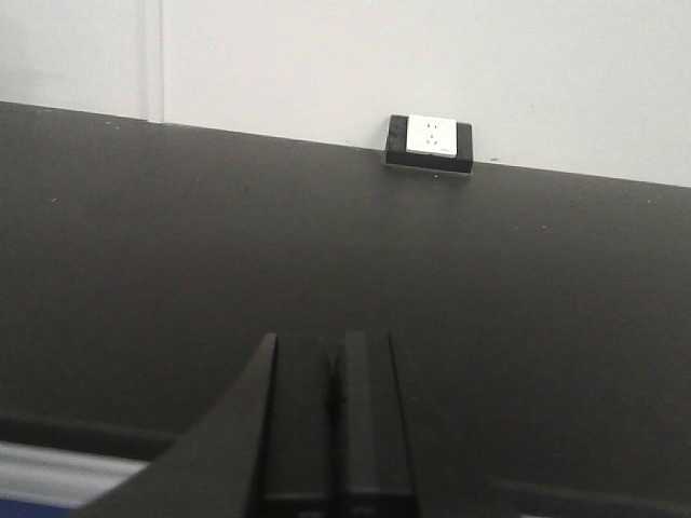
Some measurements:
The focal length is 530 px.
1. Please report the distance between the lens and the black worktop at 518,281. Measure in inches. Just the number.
22.1
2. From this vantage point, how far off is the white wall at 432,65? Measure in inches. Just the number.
36.5
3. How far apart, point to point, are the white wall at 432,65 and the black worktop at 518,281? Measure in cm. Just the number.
50.3
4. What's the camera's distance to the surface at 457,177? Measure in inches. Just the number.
34.5
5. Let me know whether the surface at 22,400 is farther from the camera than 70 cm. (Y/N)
N
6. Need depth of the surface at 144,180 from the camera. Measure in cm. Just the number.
70.9
